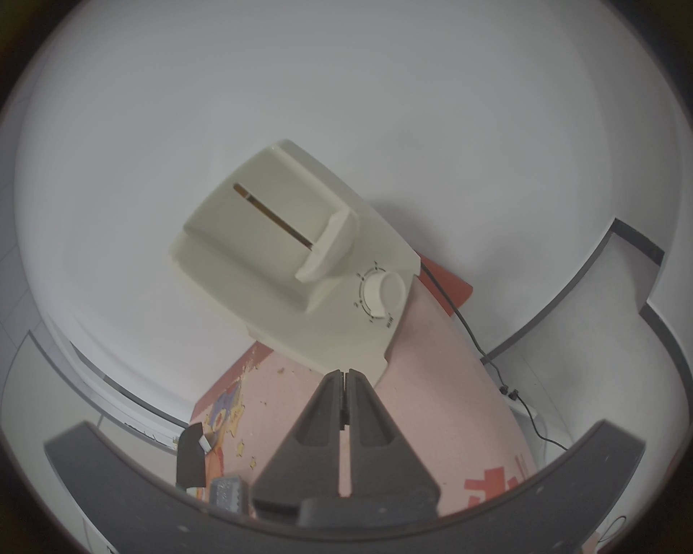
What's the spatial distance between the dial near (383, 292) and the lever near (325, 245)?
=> The distance of the dial near (383, 292) from the lever near (325, 245) is about 4.7 centimeters.
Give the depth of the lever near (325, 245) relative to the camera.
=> The distance between the lens and the lever near (325, 245) is 10.4 centimeters.
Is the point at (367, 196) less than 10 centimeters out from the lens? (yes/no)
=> no
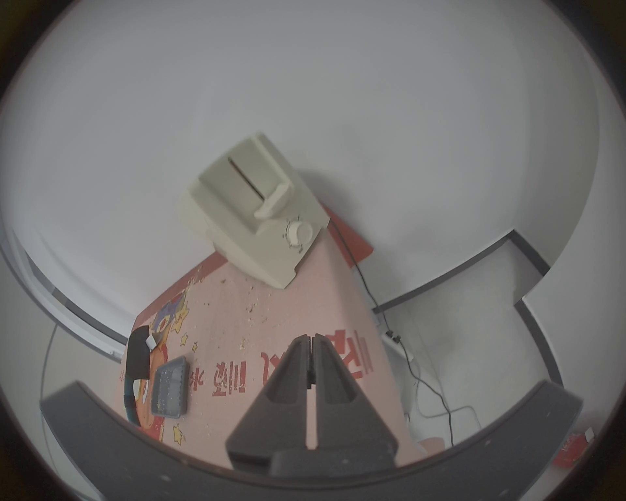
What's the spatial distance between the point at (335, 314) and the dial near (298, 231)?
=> The distance of the point at (335, 314) from the dial near (298, 231) is about 9.6 centimeters.
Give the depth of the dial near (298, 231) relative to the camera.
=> The distance between the lens and the dial near (298, 231) is 18.8 centimeters.
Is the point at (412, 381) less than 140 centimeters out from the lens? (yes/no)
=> yes
